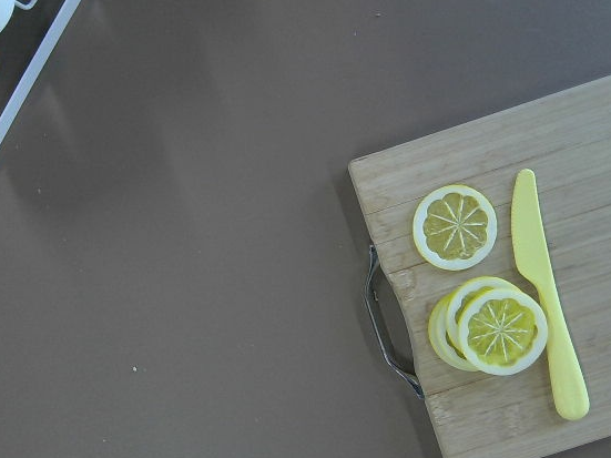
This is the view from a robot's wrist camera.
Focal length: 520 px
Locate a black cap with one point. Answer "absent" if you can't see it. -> absent
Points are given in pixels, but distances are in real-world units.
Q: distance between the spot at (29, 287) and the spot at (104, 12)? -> 21.6 cm
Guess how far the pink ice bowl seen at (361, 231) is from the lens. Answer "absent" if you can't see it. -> absent
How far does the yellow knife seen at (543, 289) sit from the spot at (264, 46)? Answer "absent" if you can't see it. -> 26.4 cm
